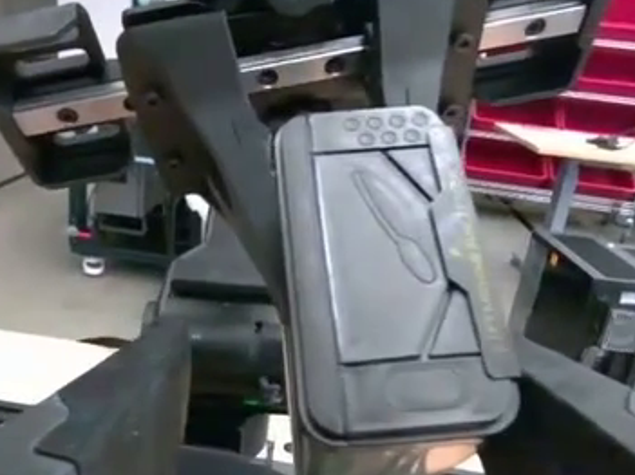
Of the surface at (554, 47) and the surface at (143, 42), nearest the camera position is the surface at (143, 42).
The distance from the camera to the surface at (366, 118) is 103 millimetres.
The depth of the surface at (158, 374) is 81 millimetres.
